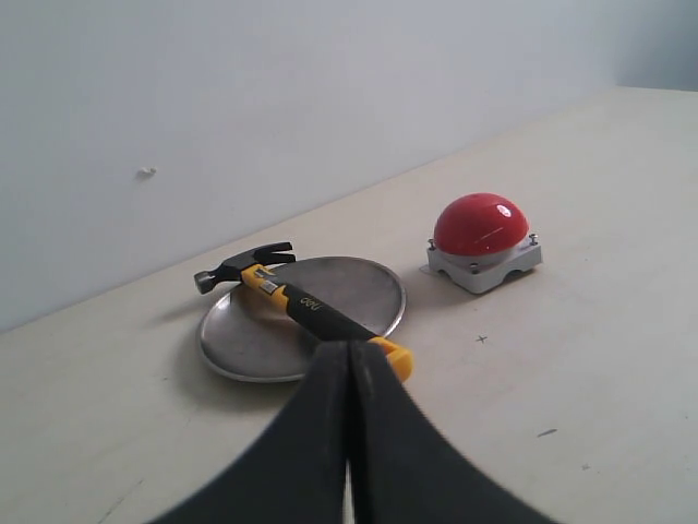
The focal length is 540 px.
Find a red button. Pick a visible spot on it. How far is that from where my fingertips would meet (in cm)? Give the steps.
Where the fingertips would meet: pixel (354, 380), depth ≈ 12.0 cm
Red button: pixel (481, 224), depth ≈ 50.4 cm
Ahead = object depth − fingertip depth = 50.4 − 12.0 = 38.4 cm
Right of the fingertips ≈ 12.5 cm
Down from the fingertips ≈ -4.4 cm
Distance = √(ahead² + right² + down²) = √(38.4² + 12.5² + (-4.4)²) = 40.6 cm
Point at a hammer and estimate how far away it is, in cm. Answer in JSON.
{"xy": [245, 268], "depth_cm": 57.8}
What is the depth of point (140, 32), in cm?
59.8
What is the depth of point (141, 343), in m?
0.549
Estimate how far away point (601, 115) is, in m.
0.929
